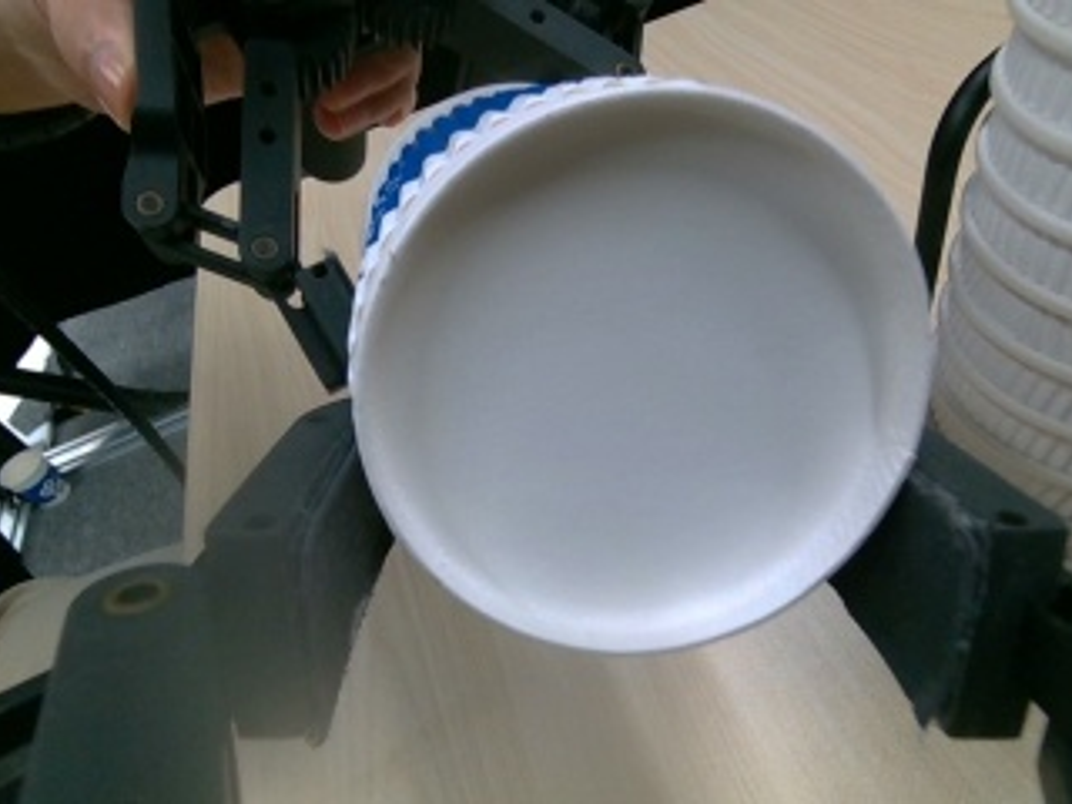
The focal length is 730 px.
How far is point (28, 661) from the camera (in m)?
0.36
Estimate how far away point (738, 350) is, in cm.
7.7
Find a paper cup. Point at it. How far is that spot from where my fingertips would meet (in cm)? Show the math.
Where the fingertips would meet: pixel (588, 443), depth ≈ 11.2 cm
Paper cup: pixel (644, 333), depth ≈ 7.6 cm
Forward = object depth - fingertip depth = 7.6 - 11.2 = -3.6 cm
Right of the fingertips ≈ 0.3 cm
Down from the fingertips ≈ -1.4 cm
Total distance = √(forward² + right² + down²) = √((-3.6)² + 0.3² + (-1.4)²) = 3.9 cm
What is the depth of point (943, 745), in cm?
18.3
